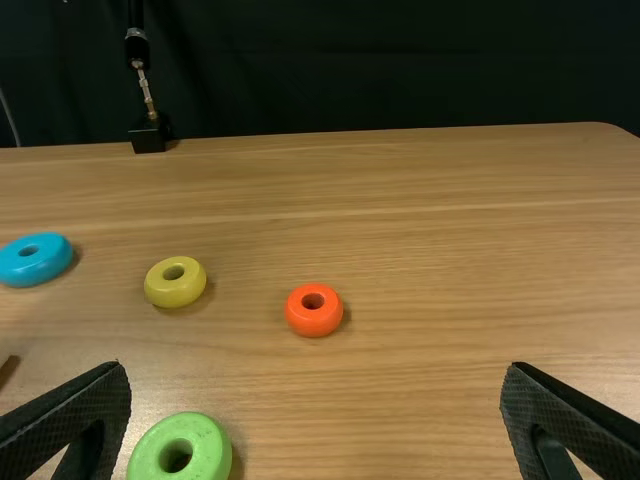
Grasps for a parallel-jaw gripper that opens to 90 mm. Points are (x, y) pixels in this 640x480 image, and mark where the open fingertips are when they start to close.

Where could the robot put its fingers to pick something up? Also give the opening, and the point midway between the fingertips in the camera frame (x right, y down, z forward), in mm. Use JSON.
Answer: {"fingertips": [[272, 319], [357, 315]], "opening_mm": 64, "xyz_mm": [1, 57, 294]}

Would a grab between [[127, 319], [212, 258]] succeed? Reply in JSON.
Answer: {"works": true}

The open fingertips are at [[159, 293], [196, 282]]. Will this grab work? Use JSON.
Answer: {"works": false, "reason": "too_narrow"}

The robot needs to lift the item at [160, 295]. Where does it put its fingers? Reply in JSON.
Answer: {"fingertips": [[135, 302], [218, 274]]}

